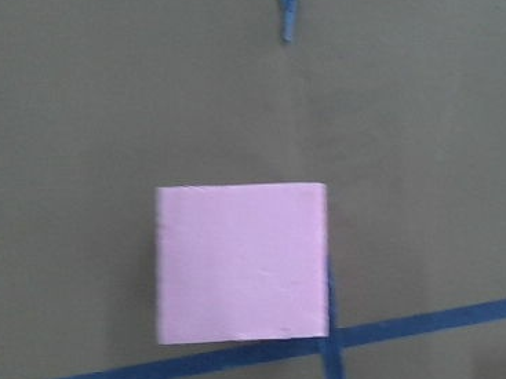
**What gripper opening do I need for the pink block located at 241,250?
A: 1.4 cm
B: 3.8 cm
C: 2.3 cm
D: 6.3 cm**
D

